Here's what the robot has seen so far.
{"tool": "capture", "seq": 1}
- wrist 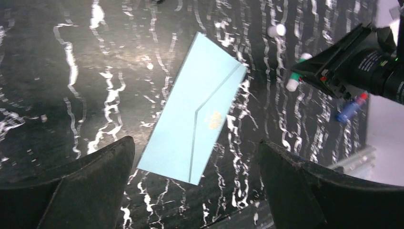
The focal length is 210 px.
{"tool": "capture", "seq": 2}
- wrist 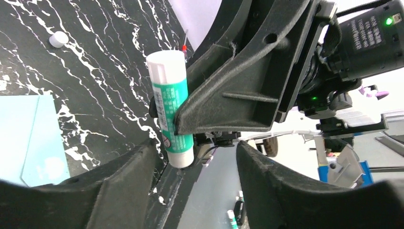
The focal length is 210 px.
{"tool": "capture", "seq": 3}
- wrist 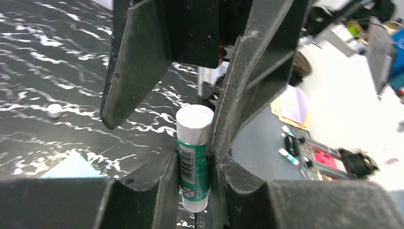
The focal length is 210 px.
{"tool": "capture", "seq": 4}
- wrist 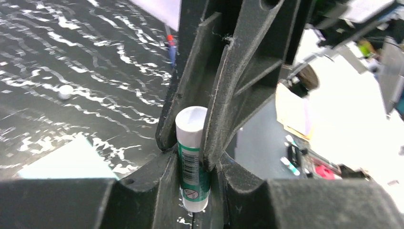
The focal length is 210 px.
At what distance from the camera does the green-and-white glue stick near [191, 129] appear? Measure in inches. 3.8 inches
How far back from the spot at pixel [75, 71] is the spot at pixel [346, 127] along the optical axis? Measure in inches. 30.7 inches
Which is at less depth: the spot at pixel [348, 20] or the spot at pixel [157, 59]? The spot at pixel [348, 20]
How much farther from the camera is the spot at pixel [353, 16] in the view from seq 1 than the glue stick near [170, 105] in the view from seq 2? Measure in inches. 15.8 inches
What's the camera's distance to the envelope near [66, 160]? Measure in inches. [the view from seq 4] 14.2 inches
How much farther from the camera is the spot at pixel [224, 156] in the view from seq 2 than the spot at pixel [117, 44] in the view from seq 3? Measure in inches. 26.7 inches
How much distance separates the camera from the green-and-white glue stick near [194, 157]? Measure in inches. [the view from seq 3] 4.2 inches
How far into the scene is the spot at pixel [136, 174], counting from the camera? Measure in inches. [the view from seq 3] 3.3 inches
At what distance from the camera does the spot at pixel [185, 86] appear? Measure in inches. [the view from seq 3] 26.2 inches
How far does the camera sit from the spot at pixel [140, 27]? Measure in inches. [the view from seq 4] 24.9 inches
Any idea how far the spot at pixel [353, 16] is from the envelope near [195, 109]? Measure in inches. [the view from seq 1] 19.6 inches
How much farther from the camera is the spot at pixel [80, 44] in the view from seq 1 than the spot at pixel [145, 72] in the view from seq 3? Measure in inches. 4.1 inches
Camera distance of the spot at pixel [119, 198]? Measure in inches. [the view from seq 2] 3.2 inches
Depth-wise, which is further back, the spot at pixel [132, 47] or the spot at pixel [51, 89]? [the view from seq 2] The spot at pixel [132, 47]
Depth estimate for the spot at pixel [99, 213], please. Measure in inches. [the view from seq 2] 2.6 inches
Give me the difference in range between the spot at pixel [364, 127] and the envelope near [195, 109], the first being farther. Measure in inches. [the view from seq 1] 11.8 inches
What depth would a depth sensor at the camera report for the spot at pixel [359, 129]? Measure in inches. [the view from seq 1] 24.1 inches
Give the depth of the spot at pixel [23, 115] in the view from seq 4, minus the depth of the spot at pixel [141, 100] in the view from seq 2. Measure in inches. -4.9 inches
